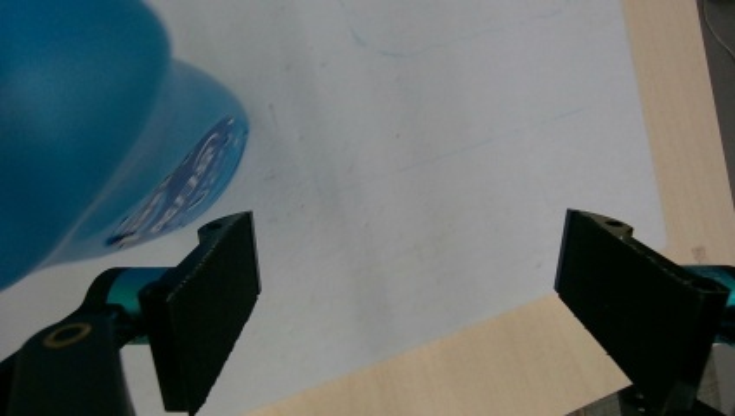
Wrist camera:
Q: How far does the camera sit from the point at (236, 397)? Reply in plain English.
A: From the lens, the point at (236, 397) is about 243 millimeters away.
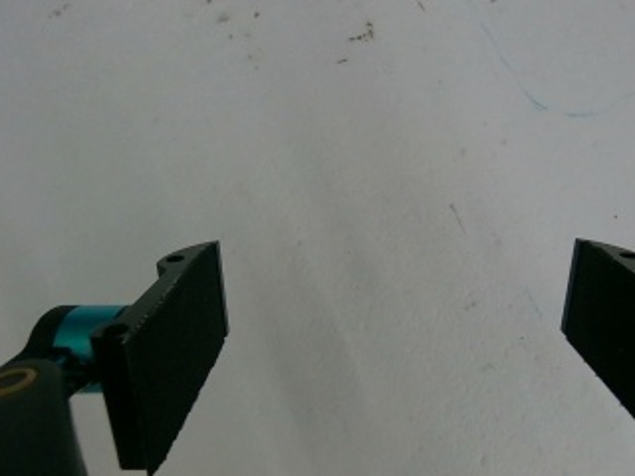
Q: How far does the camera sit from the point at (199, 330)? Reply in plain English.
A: From the lens, the point at (199, 330) is about 90 millimeters away.
